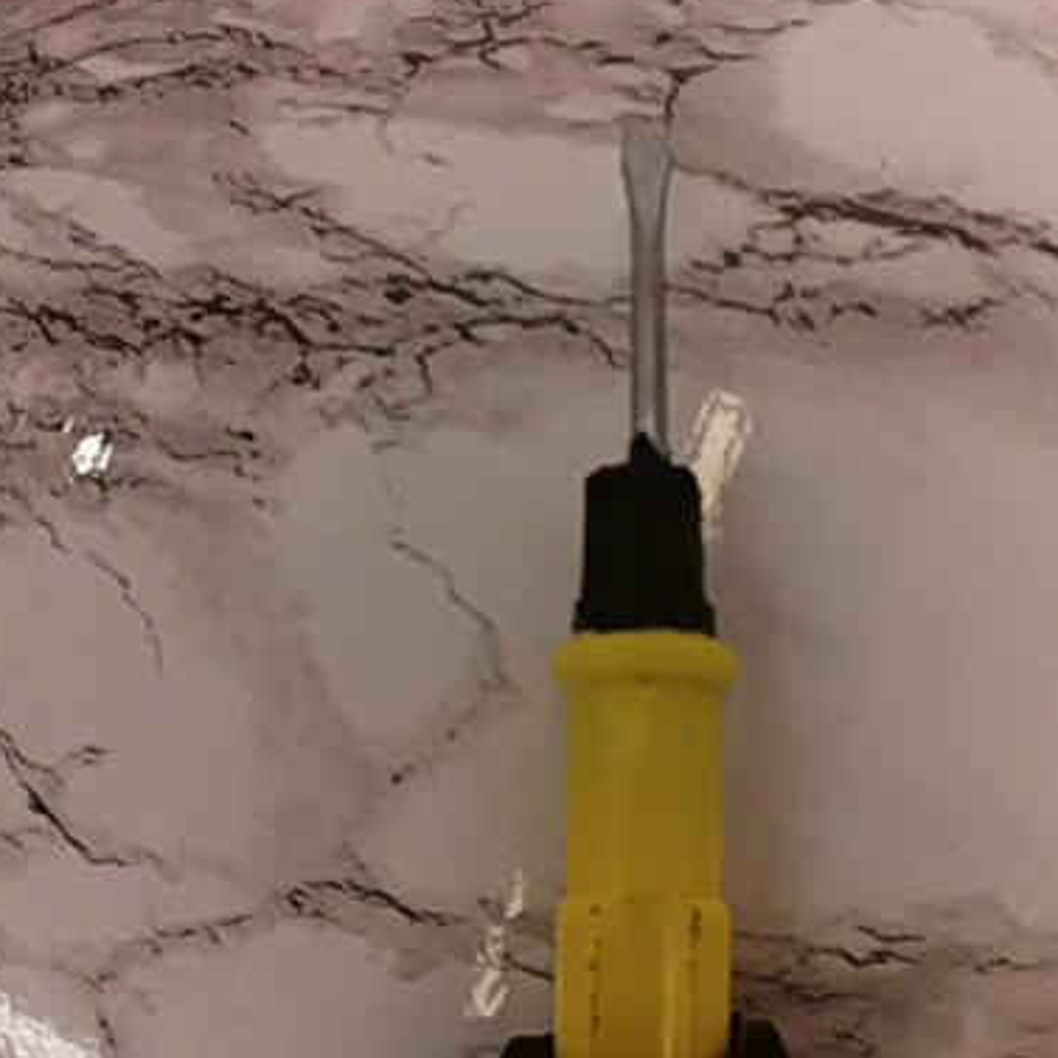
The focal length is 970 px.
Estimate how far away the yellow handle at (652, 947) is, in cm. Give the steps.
Actual size: about 1.6 cm
Endpoints: (557, 947), (731, 947)
Size in pixels = 731 - 557 = 174 px
Depth = focal length * actual size / size in pixels = 970 * 1.6 / 174 = 8.9 cm
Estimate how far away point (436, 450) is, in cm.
11.7
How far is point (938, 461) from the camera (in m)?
0.117
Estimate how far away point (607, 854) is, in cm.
8.8
